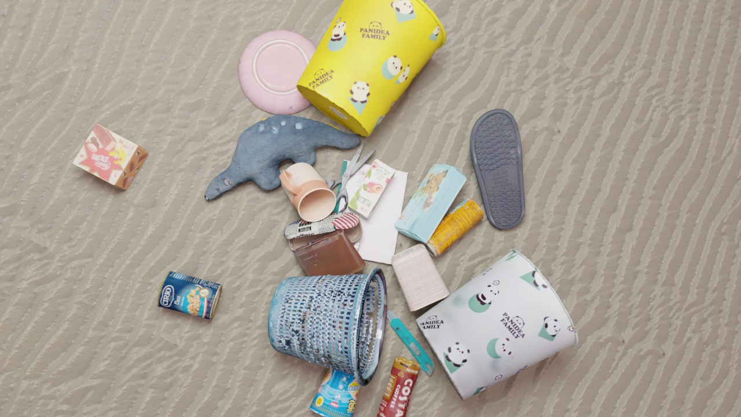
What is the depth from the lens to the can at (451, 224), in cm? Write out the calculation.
Edges: (427, 247), (478, 204)
Real size across the line of sight: about 14.6 cm
Size in the image = sqrt((478 - 427)^2 + (247 - 204)^2) = 67 px
Focal length: about 530 px
Distance from the camera = focal length * real size / size in the image = 530 * 14.6 / 67 = 115.5 cm
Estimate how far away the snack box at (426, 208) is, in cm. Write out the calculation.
Edges: (453, 166), (407, 237)
Real size across the line of sight: about 18.3 cm
Size in the image = sqrt((453 - 407)^2 + (237 - 166)^2) = 85 px
Distance from the camera = focal length * real size / size in the image = 530 * 18.3 / 85 = 114.1 cm
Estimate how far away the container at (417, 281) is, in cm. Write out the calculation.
Edges: (405, 249), (431, 304)
Real size across the line of sight: about 12.8 cm
Size in the image = sqrt((431 - 405)^2 + (304 - 249)^2) = 61 px
Distance from the camera = focal length * real size / size in the image = 530 * 12.8 / 61 = 111.2 cm
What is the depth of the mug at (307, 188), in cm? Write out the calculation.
Edges: (292, 164), (325, 217)
Real size across the line of sight: about 12.9 cm
Size in the image = sqrt((325 - 292)^2 + (217 - 164)^2) = 62 px
Distance from the camera = focal length * real size / size in the image = 530 * 12.9 / 62 = 110.3 cm
